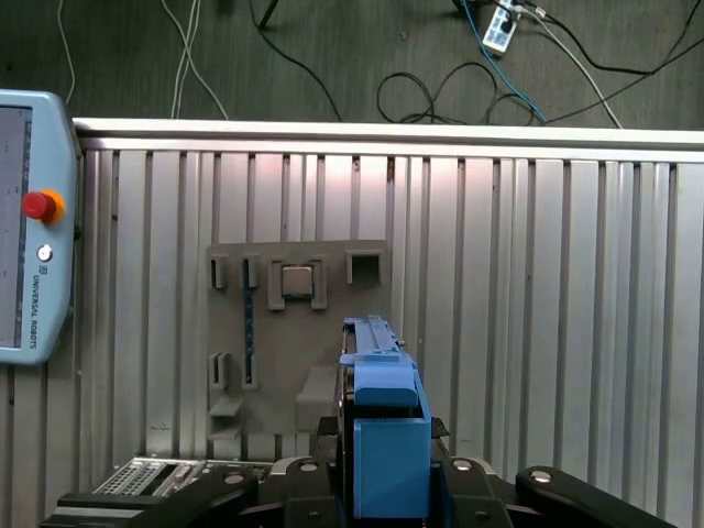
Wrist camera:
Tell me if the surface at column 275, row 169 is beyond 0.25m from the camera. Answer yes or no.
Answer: yes
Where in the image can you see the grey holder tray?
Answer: column 289, row 331
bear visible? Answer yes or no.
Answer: no
